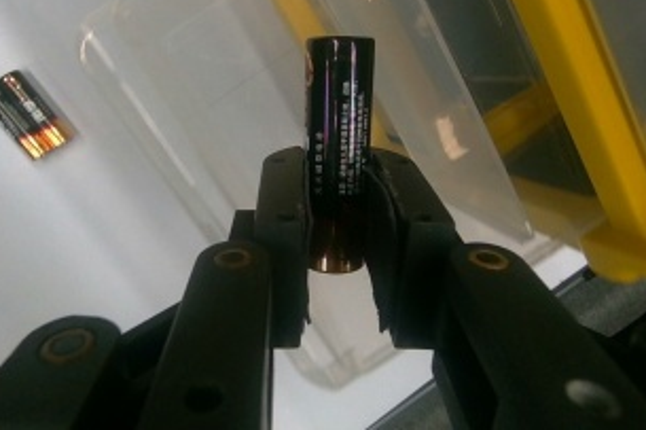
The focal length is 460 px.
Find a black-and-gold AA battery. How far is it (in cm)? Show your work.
Pixel: (339, 54)
Opposite edges: (337, 272), (341, 37)
Span in the image = sqrt((341 - 337)**2 + (272 - 37)**2) = 235 px
True span ~ 5.3 cm
Distance = focal length * true span / span in the image = 460 * 5.3 / 235 = 10.4 cm
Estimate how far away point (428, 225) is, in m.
0.08
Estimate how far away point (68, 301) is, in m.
0.31
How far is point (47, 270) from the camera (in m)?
0.30
